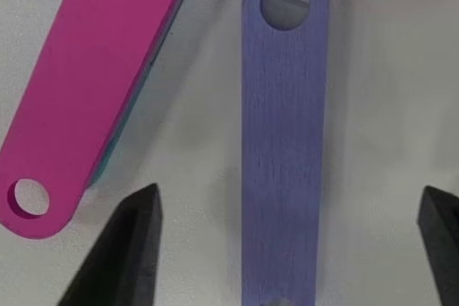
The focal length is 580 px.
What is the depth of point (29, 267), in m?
0.149
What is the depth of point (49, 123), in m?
0.124
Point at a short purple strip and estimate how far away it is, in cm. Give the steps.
Position in the image: (283, 149)
Edges: (241, 152), (324, 152)
Apparent span = 324 - 241 = 83 px
Actual span ≈ 1.9 cm
Depth = focal length × actual span / apparent span = 580 × 1.9 / 83 = 13.3 cm
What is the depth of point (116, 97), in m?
0.121
